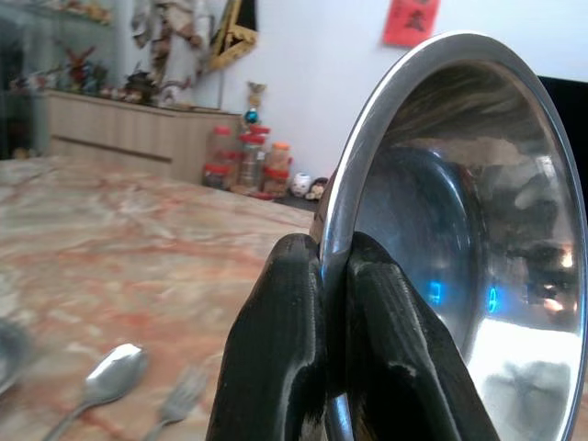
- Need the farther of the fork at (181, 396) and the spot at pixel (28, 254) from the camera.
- It's the spot at pixel (28, 254).
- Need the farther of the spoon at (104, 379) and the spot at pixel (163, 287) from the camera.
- It's the spot at pixel (163, 287).
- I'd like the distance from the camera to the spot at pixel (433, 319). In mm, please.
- 66mm, roughly.
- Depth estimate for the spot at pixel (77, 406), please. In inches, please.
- Maybe 10.9in.
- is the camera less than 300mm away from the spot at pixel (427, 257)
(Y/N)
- Y
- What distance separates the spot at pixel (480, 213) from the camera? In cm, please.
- The camera is 17.9cm from the spot at pixel (480, 213).
